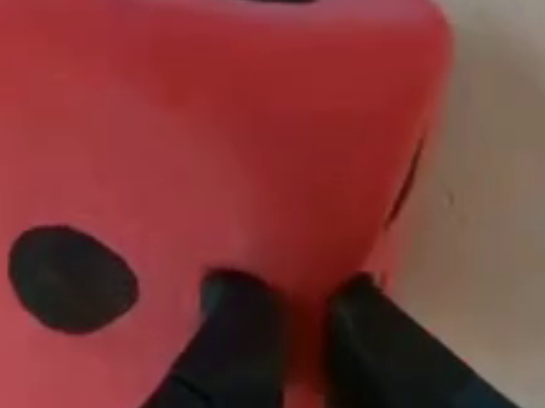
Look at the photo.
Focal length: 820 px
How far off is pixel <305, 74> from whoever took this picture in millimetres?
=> 102
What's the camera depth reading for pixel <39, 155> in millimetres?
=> 109
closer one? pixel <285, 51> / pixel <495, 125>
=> pixel <285, 51>
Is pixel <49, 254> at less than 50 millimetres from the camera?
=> No
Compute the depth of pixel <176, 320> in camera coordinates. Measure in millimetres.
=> 109
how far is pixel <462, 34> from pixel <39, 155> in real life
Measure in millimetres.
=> 102
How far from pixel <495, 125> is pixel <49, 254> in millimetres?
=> 100
